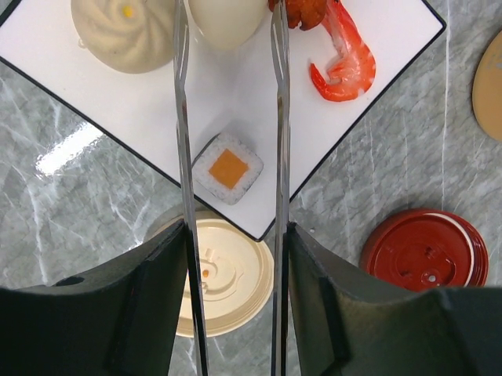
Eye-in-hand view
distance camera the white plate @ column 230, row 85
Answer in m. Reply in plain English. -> From the viewpoint of this photo, the white plate @ column 230, row 85 is 0.217 metres away.
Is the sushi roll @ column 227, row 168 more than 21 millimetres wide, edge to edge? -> yes
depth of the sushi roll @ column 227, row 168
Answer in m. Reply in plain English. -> Measured from the camera, the sushi roll @ column 227, row 168 is 0.211 metres away.
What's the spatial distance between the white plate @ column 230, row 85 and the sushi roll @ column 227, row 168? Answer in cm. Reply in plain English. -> The estimated distance from the sushi roll @ column 227, row 168 to the white plate @ column 230, row 85 is 5.9 centimetres.
